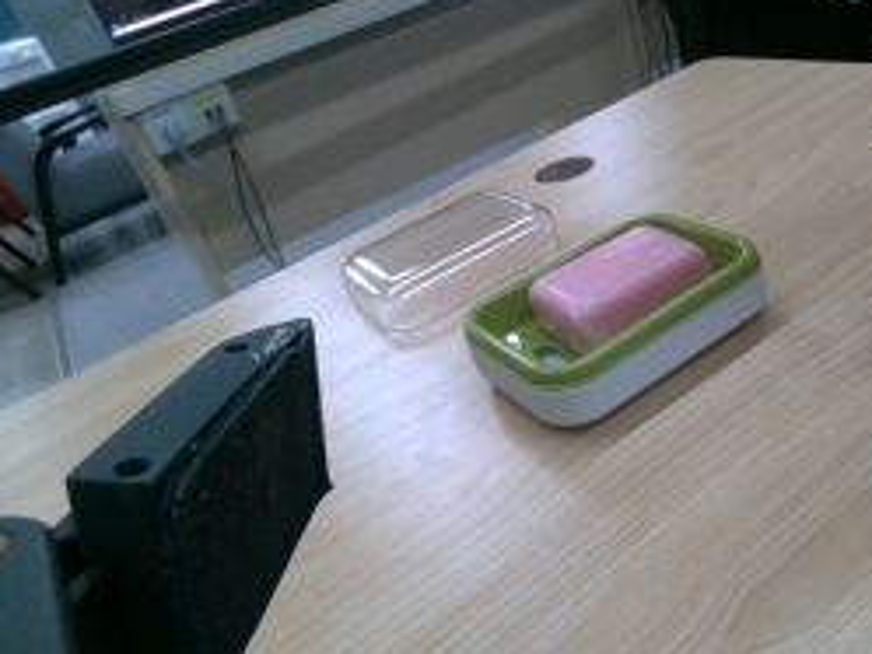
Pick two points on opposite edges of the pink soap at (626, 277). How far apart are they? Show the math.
Actual span ≈ 7.9 cm
Endpoints: (545, 324), (688, 242)
Span in pixels = √((688 - 545)² + (324 - 242)²) = 165 px
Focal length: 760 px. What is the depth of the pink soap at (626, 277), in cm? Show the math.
Distance = focal length · actual span / span in pixels = 760 · 7.9 / 165 = 36.4 cm
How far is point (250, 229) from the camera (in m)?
1.560
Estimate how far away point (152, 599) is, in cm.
6.8
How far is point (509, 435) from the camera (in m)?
0.349
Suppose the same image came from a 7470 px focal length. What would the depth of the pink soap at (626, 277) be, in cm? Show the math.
Distance = focal length · actual span / span in pixels = 7470 · 7.9 / 165 = 357.7 cm
